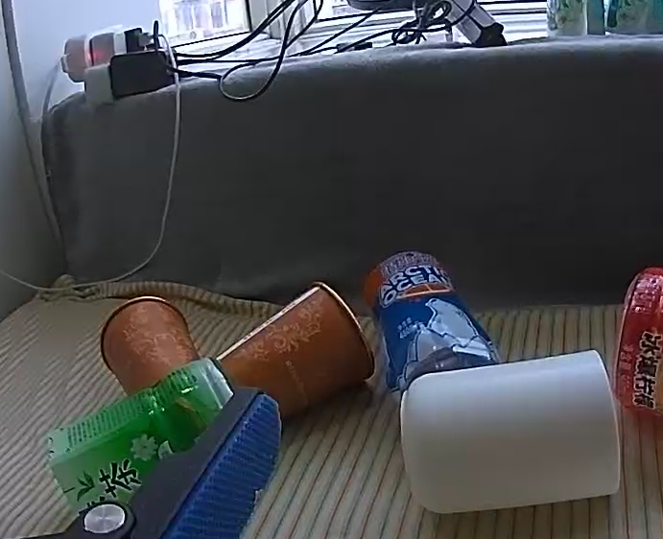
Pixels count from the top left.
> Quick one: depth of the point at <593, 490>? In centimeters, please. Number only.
24.1
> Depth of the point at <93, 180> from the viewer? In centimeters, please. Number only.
61.7
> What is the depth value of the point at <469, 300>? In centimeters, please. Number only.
50.2
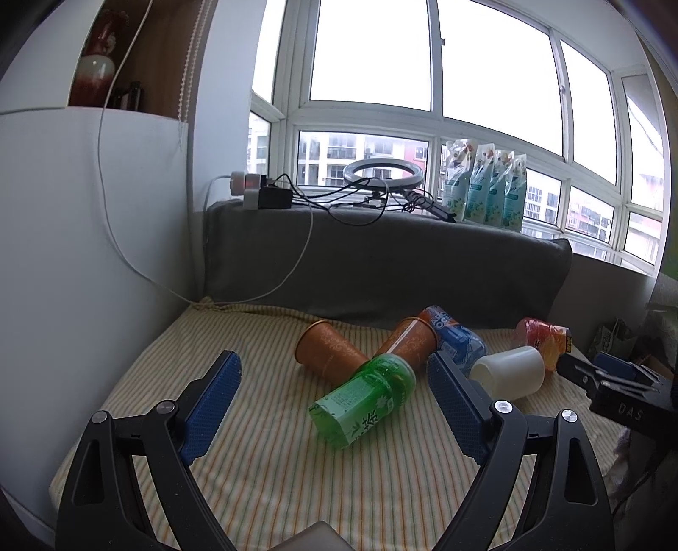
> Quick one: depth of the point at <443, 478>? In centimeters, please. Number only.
19.1
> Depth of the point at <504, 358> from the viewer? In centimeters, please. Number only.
27.7
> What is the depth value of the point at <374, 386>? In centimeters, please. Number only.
25.5
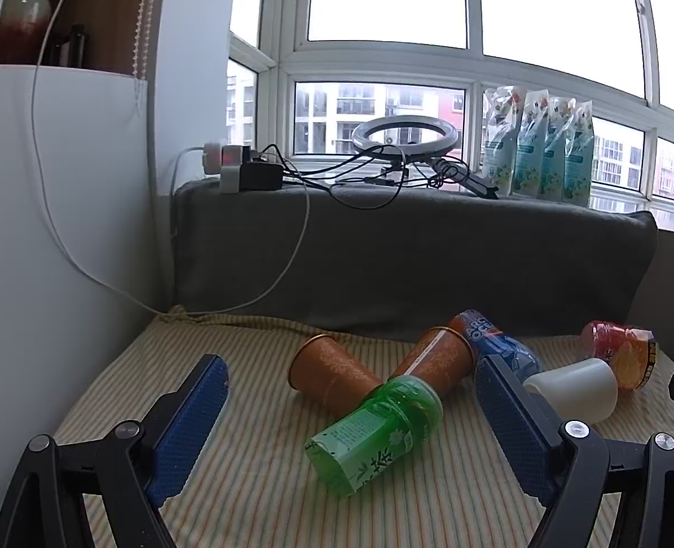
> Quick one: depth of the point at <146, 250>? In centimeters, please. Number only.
52.7
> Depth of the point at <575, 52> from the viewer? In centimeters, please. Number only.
94.0
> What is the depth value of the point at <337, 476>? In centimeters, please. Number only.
23.6
